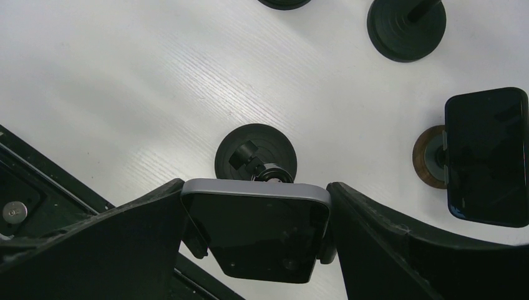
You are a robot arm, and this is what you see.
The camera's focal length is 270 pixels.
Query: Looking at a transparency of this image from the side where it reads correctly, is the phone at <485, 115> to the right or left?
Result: right
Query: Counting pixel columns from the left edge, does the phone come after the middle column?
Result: yes
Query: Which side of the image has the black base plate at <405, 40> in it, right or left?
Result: right
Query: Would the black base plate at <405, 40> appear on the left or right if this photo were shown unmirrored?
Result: right
